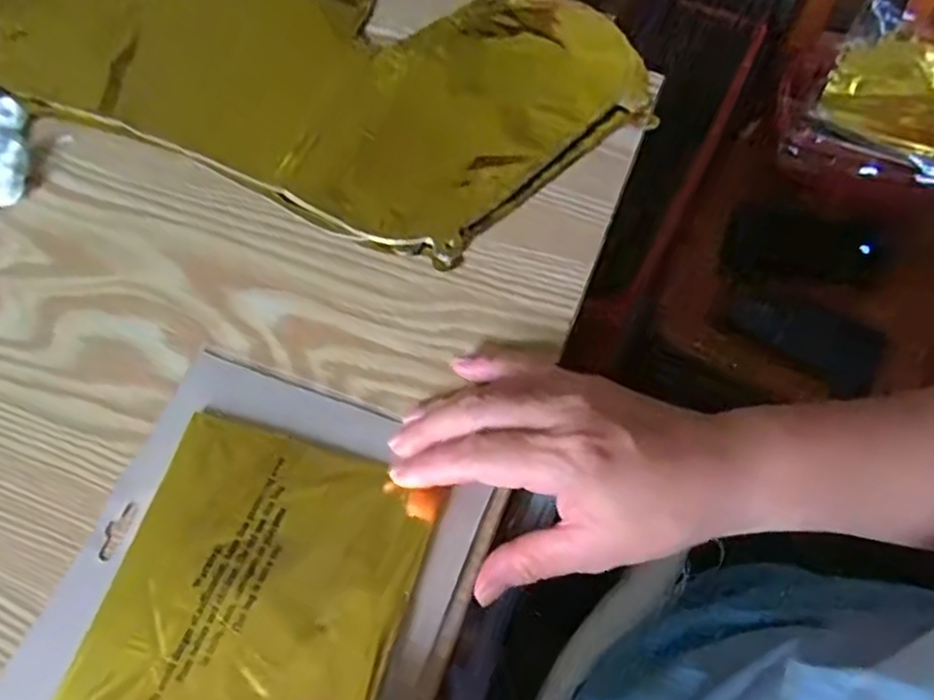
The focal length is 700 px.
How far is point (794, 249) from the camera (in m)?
0.781
